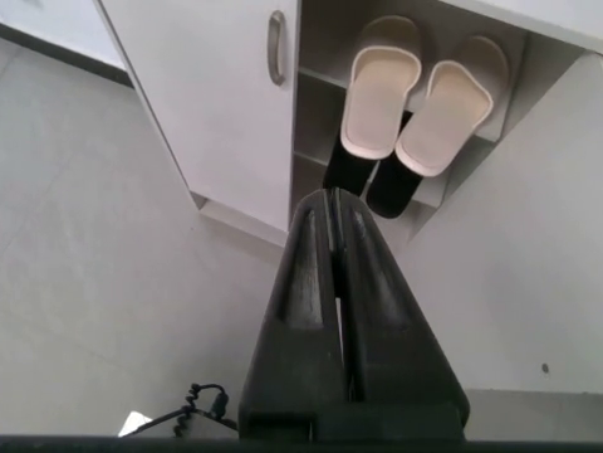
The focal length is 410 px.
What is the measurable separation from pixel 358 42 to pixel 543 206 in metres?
0.329

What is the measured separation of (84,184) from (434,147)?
0.916 meters

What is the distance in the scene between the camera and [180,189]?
1.058 m

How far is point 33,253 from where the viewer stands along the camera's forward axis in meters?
1.006

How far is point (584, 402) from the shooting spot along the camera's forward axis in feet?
2.952

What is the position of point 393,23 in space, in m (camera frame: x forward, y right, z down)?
(0.556, 0.125, -0.276)

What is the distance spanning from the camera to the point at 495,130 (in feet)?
1.745

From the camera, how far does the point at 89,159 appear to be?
3.581ft

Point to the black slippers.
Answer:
(393,191)

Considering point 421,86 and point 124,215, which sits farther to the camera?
point 124,215

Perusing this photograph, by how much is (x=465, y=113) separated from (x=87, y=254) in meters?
0.903

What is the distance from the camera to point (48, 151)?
1.101 meters

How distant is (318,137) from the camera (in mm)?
737

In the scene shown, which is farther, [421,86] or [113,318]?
[113,318]

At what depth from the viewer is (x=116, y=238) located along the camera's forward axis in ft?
3.338

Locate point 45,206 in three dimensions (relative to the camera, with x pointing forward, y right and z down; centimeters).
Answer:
(104.9, -65.7, -5.0)

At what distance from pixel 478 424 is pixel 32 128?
1342mm
